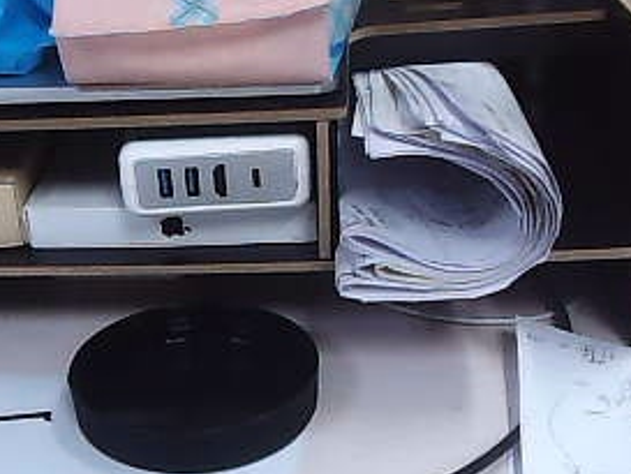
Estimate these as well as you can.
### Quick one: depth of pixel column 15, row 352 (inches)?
~18.0 inches

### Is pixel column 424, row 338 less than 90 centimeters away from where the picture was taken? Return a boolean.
true

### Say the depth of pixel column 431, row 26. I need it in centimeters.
~50.6 centimeters

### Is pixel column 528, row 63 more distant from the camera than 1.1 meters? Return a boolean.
false

